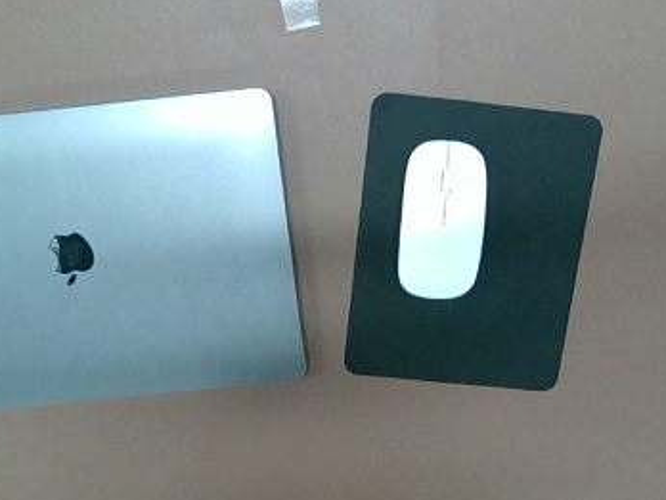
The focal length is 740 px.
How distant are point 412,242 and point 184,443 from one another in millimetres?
233

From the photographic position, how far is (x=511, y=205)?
0.529 meters

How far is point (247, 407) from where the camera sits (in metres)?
0.563

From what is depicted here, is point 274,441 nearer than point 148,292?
No

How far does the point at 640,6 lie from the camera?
500mm

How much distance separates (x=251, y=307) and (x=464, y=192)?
0.566 ft

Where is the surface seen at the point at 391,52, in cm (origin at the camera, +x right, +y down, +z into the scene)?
(4.0, -13.4, 50.9)

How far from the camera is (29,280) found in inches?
20.94

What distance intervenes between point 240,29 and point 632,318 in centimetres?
35.1

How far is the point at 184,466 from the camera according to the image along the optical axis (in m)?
0.574

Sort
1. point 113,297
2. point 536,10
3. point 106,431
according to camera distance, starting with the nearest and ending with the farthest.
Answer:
1. point 536,10
2. point 113,297
3. point 106,431

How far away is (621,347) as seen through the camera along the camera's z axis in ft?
1.805

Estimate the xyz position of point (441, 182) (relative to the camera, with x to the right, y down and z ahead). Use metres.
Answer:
(0.077, -0.047, 0.526)

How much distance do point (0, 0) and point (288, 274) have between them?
26.5 centimetres

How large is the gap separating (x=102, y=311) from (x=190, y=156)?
13.0 cm

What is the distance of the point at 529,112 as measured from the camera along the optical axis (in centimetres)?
51.5

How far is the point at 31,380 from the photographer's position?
0.550m

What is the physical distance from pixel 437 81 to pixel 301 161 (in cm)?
10.9

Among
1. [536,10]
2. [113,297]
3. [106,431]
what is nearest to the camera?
[536,10]

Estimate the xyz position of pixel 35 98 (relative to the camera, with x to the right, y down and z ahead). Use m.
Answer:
(-0.204, -0.103, 0.518)

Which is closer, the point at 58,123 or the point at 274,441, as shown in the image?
the point at 58,123

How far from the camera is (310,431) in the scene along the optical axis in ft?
1.859

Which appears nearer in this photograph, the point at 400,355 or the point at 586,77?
the point at 586,77
